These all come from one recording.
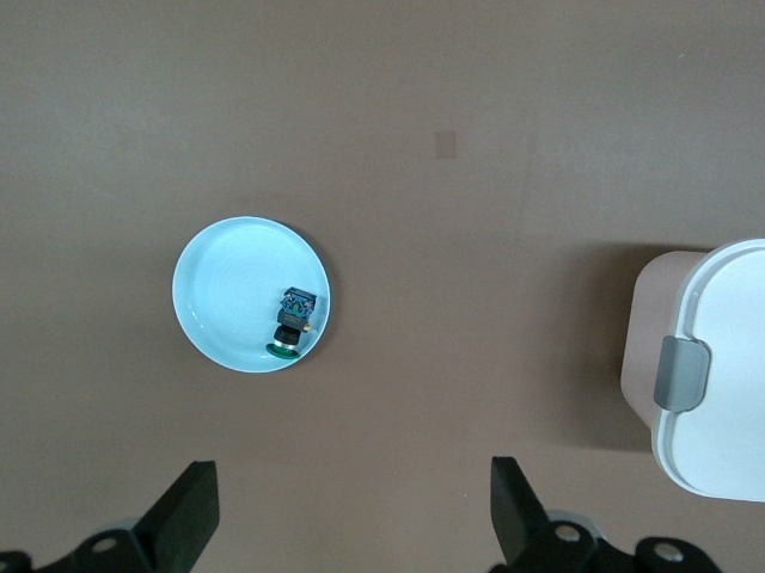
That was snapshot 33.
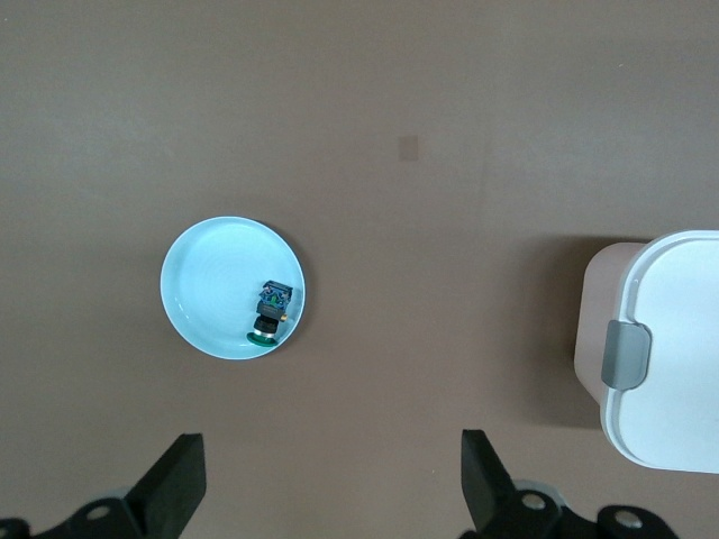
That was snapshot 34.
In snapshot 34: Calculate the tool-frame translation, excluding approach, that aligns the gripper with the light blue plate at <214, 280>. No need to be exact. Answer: 0.18 m to the left, 0.02 m up
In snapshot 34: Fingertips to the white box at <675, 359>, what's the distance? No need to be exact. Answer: 0.39 m
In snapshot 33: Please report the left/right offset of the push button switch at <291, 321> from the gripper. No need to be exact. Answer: 0.10 m to the left
